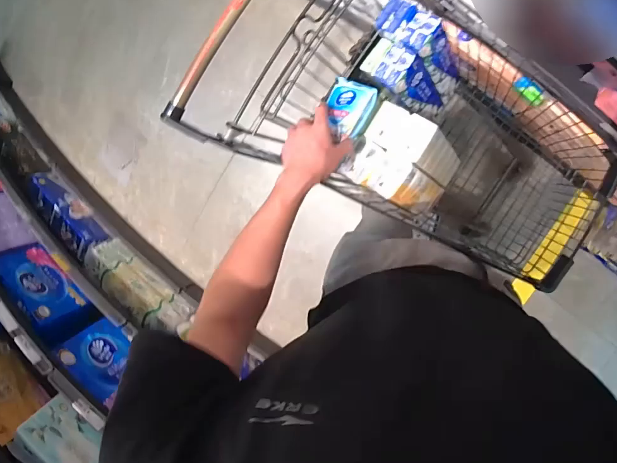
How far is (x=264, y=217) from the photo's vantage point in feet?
1.561

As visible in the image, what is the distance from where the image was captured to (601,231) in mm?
1090

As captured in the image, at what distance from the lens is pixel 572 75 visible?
734 mm

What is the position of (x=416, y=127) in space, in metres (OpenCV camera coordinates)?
(0.178, -0.176, 0.622)

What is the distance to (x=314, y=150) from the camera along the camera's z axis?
1.686 ft

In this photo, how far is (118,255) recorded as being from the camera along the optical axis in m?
1.435

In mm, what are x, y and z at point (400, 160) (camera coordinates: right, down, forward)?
(155, -120, 640)

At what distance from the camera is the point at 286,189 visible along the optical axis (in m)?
0.495

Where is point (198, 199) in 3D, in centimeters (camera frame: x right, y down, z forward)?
(-45.2, -12.6, 154.7)

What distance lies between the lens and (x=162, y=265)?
1.561 metres

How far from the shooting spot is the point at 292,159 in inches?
20.66

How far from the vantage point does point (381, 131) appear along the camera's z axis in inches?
25.51

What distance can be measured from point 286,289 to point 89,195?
106.3 centimetres
